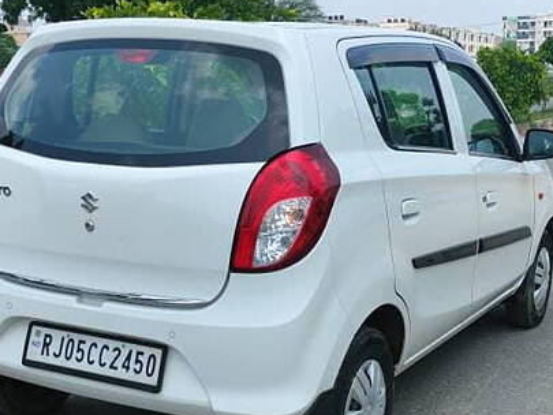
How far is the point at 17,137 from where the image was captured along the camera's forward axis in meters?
3.19

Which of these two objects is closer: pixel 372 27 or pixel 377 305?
pixel 377 305

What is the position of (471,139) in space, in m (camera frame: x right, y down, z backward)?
(0.95, -0.33, -4.28)

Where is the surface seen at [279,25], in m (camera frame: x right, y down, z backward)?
(0.01, -0.65, -3.17)

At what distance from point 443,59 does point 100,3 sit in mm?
28578

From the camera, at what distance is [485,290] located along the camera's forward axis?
4348 millimetres

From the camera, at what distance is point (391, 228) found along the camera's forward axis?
3263mm

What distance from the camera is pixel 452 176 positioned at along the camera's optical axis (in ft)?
12.6

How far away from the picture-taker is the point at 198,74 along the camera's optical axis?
3037mm

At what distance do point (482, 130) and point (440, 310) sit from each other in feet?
3.73

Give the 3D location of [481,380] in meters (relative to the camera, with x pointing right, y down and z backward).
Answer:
(1.06, 0.89, -4.51)

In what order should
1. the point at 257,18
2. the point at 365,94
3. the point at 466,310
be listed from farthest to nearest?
the point at 257,18
the point at 466,310
the point at 365,94

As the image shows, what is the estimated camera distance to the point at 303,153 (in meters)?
2.86

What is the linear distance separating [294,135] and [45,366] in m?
1.16

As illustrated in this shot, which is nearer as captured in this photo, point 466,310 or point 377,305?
point 377,305

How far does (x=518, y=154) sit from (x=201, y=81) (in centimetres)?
239

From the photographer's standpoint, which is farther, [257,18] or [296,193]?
[257,18]

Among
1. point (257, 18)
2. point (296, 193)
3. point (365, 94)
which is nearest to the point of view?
point (296, 193)

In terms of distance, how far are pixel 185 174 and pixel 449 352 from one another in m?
2.63

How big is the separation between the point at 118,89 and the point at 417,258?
1.33 metres

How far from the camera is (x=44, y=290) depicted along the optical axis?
3.02 metres

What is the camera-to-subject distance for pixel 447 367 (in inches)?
184

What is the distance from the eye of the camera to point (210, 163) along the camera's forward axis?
2830mm
